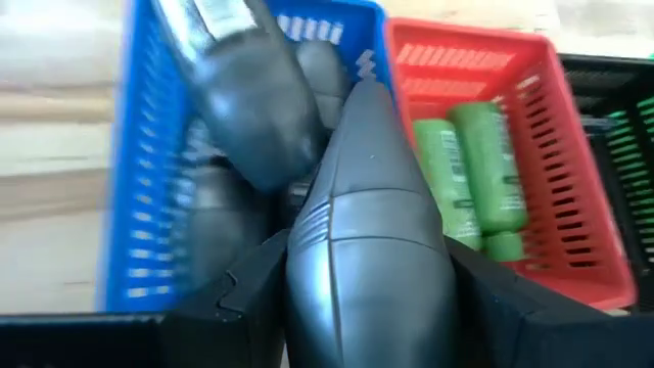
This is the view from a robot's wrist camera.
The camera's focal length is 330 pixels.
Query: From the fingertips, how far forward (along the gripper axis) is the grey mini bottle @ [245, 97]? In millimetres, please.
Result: 20
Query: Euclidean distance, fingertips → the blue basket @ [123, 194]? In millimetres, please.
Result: 88
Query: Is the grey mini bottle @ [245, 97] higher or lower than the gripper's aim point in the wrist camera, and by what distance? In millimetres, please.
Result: up by 45
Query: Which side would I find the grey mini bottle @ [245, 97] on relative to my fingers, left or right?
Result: left
